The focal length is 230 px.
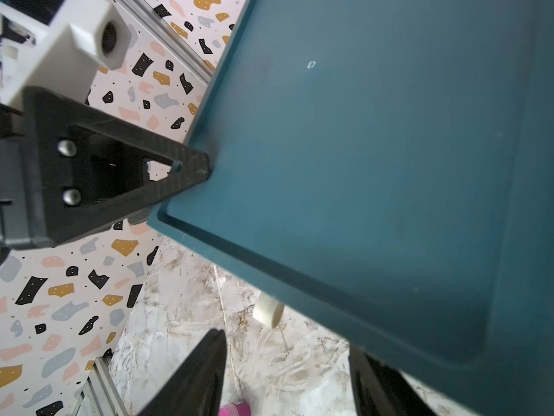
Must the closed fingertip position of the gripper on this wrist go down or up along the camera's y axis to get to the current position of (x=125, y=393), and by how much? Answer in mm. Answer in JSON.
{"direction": "down", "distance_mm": 290}

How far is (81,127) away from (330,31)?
0.13 meters

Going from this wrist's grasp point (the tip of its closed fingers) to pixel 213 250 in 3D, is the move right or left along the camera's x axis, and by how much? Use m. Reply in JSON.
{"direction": "left", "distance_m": 0.034}

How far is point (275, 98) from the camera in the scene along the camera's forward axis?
0.431ft

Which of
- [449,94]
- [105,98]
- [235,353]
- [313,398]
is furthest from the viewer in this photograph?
[105,98]

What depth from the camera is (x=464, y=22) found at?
0.258 ft

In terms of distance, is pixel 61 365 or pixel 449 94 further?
pixel 61 365

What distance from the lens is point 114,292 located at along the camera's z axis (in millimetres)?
590

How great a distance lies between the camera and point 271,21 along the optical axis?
0.16 metres

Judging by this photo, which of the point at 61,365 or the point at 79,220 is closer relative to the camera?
the point at 79,220

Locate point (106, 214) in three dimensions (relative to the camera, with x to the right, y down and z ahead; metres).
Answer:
(-0.079, 0.003, 0.112)

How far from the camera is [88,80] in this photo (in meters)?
0.16

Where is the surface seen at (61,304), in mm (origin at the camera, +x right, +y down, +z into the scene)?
(-461, 192, 522)

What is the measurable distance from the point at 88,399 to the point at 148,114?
0.62 m

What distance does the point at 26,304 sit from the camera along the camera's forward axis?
1.590ft

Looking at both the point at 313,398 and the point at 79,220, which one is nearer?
the point at 79,220

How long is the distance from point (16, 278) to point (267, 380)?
0.52m

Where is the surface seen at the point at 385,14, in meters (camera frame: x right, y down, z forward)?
(0.049, -0.082, 0.103)

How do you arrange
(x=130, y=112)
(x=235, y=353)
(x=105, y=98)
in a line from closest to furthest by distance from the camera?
(x=235, y=353) < (x=105, y=98) < (x=130, y=112)

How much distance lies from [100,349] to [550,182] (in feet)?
2.61

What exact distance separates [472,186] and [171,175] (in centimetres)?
12.9

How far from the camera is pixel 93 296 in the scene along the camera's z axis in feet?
1.84

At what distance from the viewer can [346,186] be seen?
0.09m

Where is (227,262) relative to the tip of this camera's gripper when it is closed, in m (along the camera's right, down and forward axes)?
(-0.027, -0.027, 0.010)

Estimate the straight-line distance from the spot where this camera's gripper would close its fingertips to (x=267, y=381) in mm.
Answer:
270

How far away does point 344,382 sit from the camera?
0.26 meters

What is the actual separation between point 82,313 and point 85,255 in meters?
0.13
